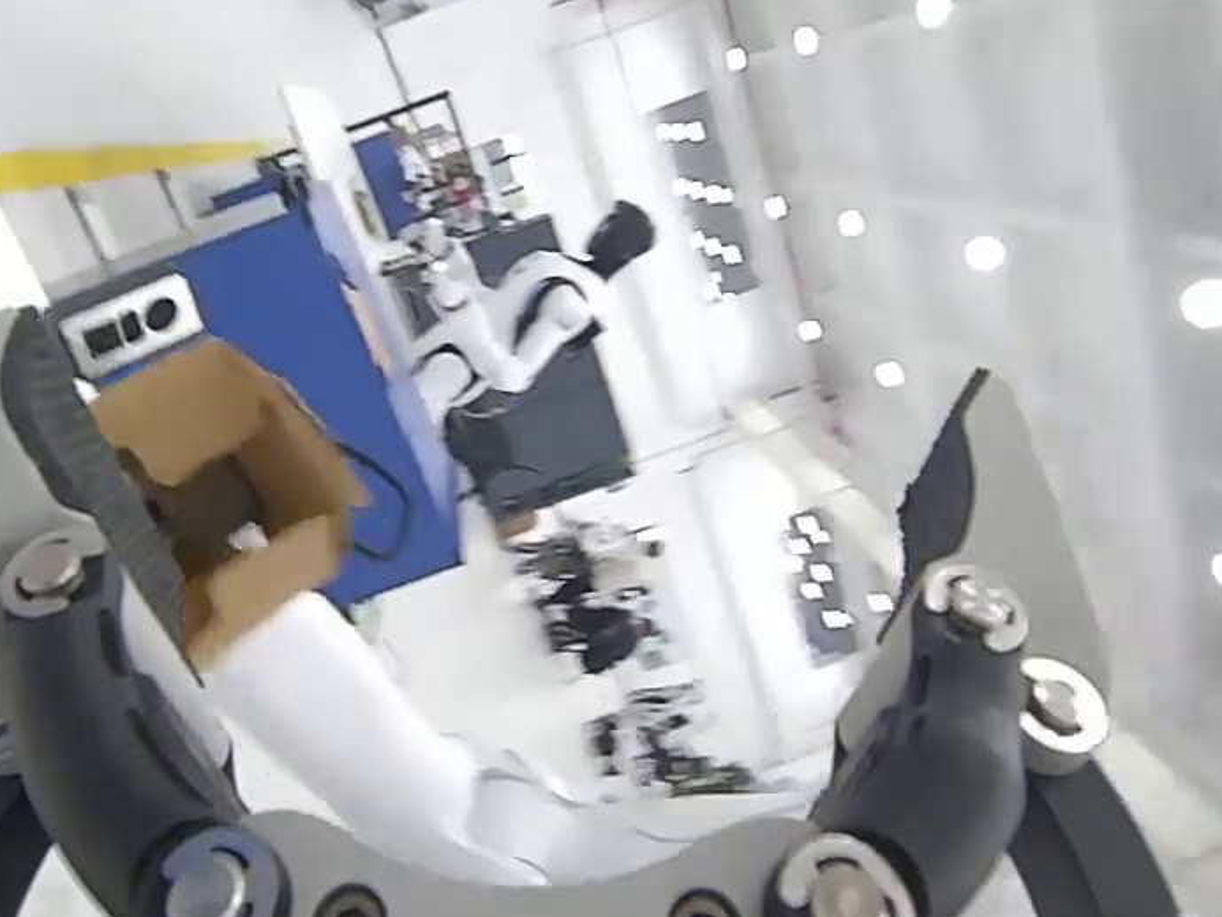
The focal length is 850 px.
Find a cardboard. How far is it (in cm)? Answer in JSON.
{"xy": [219, 447], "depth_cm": 24.1}
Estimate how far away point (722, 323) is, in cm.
765.9
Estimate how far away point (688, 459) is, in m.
7.294
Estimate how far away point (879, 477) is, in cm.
768.4
